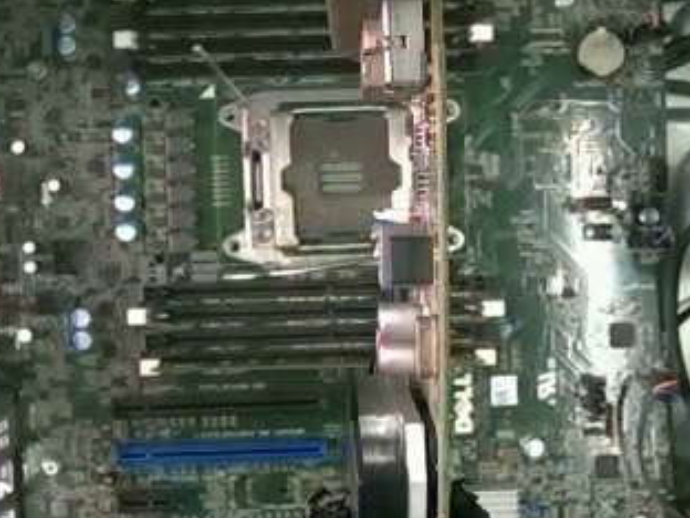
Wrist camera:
does the CPU socket at pixel [326, 171] sit further than 0.15 metres away from the lens
yes
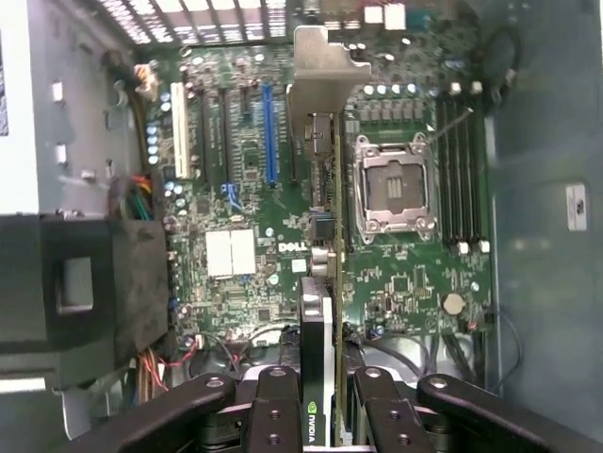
does the processor socket at pixel [396, 184] sit further than 0.5 metres away from the lens
no
